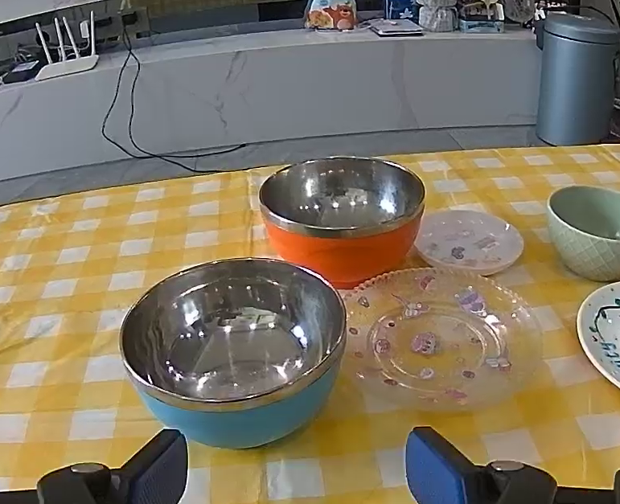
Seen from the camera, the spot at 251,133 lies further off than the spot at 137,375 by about one hundred fifty-two centimetres.
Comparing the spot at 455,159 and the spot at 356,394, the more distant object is the spot at 455,159.
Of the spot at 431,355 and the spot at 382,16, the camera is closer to the spot at 431,355.
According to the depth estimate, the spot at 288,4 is one hundred eighty-six centimetres from the camera.
